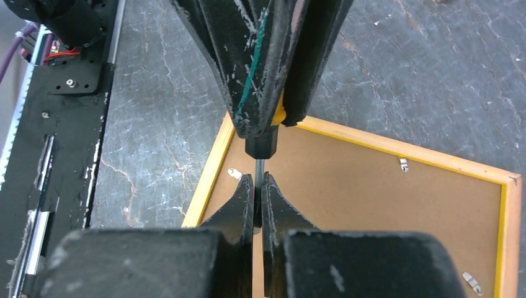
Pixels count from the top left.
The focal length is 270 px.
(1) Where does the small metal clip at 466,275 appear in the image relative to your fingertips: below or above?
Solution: below
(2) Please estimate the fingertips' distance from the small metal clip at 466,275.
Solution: approximately 27.0 cm
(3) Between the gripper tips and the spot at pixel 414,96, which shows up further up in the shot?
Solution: the spot at pixel 414,96
